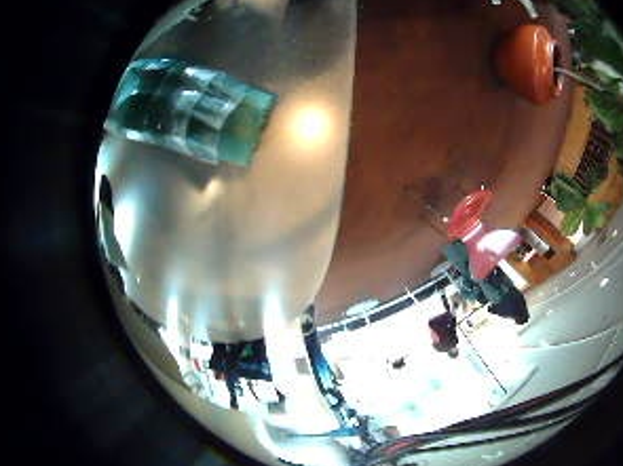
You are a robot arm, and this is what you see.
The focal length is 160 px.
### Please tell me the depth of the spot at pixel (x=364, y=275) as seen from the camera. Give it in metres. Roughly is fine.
Roughly 1.8 meters

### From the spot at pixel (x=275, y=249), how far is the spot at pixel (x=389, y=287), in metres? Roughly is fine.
Roughly 2.6 meters

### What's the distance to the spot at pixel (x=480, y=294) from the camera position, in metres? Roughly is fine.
Roughly 1.4 meters

